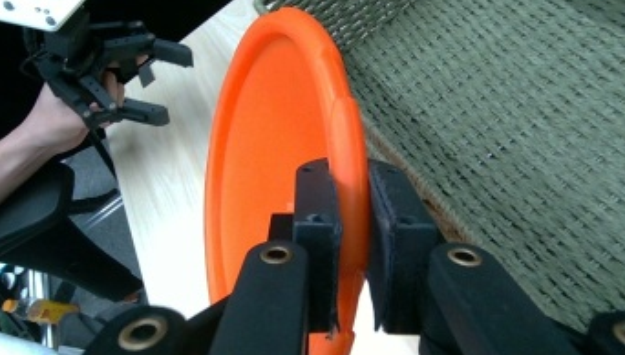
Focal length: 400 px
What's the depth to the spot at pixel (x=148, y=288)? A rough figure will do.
400 mm

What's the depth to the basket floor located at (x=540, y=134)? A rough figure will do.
310 mm

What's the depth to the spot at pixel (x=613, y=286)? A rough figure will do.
252 mm

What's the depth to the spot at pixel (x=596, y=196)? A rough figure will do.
277 mm

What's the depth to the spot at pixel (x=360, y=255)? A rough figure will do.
90 mm

